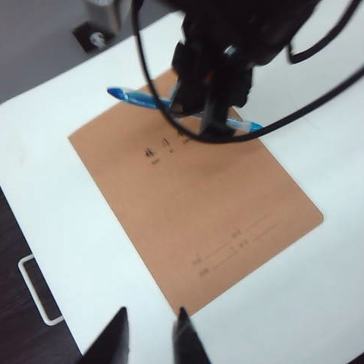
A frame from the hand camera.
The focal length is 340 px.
The gripper needs to line up with the whole tan-brown kraft-covered notebook at x=194, y=201; what side-to-side move does that take?
Answer: 1.7 centimetres right
How far ahead of your fingertips is the whole tan-brown kraft-covered notebook at x=194, y=201, counting only the way the gripper faces?
Answer: 25.4 centimetres
